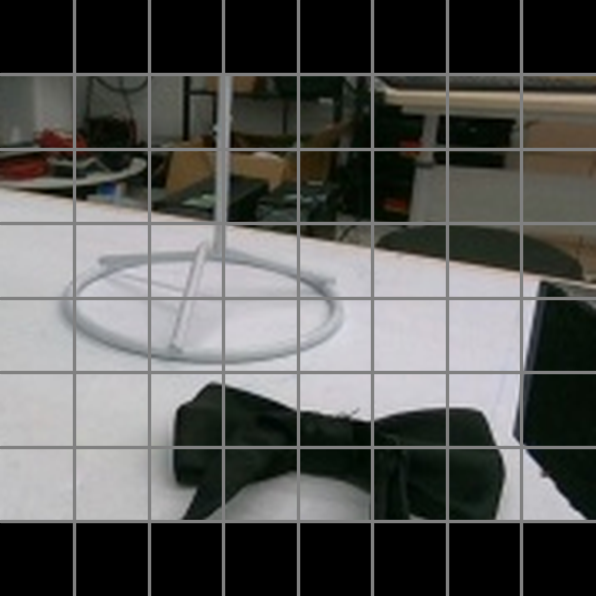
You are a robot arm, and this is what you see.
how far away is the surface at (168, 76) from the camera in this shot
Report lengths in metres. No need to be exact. 3.6 metres
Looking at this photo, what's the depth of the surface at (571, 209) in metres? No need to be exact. 1.9 metres
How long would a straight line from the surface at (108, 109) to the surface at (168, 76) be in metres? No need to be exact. 0.4 metres
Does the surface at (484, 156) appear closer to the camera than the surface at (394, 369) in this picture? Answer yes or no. No
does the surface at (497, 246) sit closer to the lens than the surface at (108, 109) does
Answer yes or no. Yes
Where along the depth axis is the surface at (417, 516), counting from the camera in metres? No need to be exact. 0.2 metres
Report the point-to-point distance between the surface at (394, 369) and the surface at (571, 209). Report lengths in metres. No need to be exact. 1.8 metres
